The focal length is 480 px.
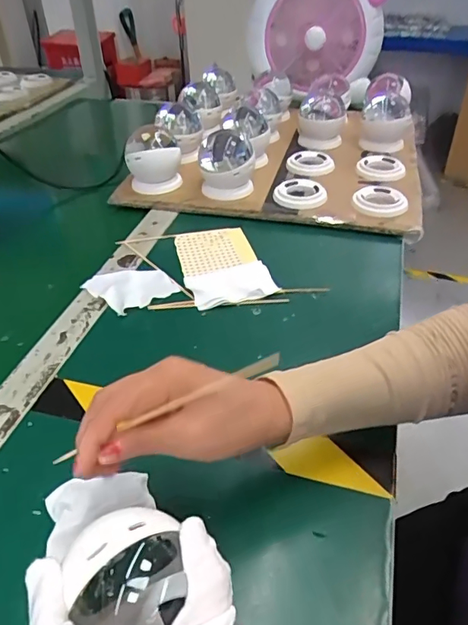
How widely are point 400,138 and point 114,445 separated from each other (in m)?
0.747

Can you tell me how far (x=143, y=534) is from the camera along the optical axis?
24.6 cm

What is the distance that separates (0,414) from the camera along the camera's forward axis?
1.329 ft

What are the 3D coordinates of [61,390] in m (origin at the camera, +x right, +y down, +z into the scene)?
(-0.152, 0.069, 0.427)

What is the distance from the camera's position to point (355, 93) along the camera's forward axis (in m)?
1.020

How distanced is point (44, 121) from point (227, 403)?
1.137m

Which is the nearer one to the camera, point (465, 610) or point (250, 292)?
point (465, 610)

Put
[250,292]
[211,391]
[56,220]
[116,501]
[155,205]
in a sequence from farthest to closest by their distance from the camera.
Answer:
[56,220], [155,205], [250,292], [116,501], [211,391]

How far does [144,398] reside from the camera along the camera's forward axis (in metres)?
0.267

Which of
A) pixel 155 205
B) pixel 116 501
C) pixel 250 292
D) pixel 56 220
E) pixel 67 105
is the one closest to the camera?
pixel 116 501

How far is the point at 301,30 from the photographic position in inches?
40.16

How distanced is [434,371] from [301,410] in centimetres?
11.2

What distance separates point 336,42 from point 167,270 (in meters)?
0.739

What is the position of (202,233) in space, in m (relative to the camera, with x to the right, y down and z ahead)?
(-0.041, -0.104, 0.630)

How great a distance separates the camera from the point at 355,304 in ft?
1.962

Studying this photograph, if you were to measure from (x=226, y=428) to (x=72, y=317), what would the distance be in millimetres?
292

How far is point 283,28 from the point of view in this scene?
0.985 m

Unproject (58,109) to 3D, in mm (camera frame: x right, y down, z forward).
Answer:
(-442, -508, 1213)

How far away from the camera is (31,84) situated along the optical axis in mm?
1267

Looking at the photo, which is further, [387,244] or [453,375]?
[387,244]

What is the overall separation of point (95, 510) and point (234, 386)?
13.7 cm

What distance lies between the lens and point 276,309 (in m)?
0.521

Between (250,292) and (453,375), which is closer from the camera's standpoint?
(453,375)
